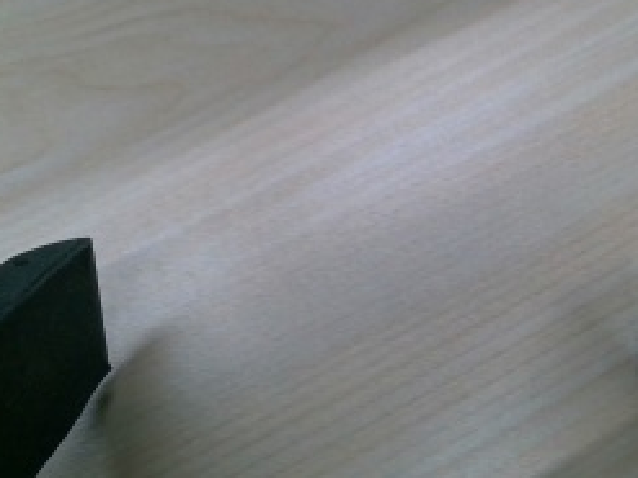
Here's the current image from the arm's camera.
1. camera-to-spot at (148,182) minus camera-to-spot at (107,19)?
-0.03 m
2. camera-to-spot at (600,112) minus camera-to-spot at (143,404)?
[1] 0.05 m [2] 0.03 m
[2] 0.03 m
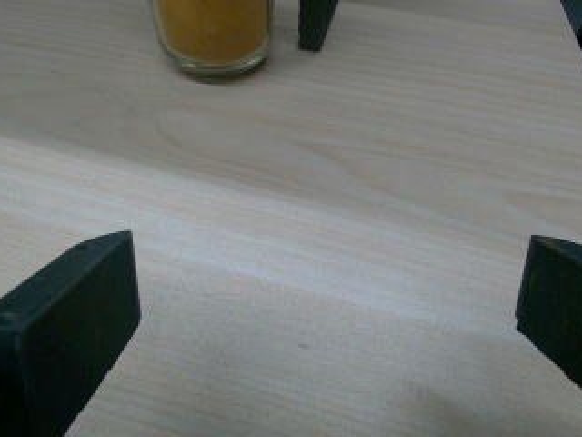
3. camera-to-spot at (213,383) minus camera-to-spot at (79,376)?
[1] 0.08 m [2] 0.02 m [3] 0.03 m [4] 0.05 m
[1] 0.08 m
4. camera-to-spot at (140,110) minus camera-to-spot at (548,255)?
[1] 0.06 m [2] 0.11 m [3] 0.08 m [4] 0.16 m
[4] 0.16 m
